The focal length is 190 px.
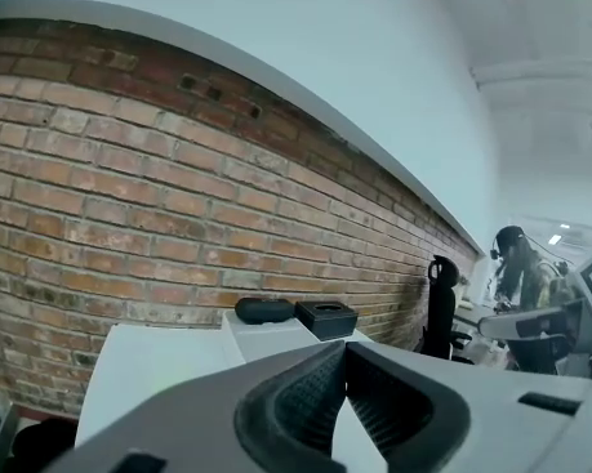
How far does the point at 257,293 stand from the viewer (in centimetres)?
58.9

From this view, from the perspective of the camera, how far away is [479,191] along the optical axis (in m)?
1.22

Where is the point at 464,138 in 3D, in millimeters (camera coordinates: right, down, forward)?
(1091, -699, 925)

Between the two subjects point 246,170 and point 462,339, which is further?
point 462,339

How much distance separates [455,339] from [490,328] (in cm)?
141.1

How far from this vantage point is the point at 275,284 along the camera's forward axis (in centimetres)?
61.4

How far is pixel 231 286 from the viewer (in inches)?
21.63

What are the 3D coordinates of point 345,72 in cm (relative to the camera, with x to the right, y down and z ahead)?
(11.3, -46.6, 44.9)

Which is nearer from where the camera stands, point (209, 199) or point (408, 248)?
point (209, 199)

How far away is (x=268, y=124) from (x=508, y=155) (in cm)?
348.9

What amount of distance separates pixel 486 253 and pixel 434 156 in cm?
219.2

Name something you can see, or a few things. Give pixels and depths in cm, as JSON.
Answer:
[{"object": "black box", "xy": [328, 318], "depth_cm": 57.3}]

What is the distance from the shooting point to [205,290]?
1.696ft

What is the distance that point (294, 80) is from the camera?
39.8cm

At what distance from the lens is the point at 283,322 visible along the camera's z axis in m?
0.50

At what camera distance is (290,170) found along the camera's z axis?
585mm

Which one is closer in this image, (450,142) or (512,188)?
(450,142)

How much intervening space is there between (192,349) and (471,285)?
10.127 ft
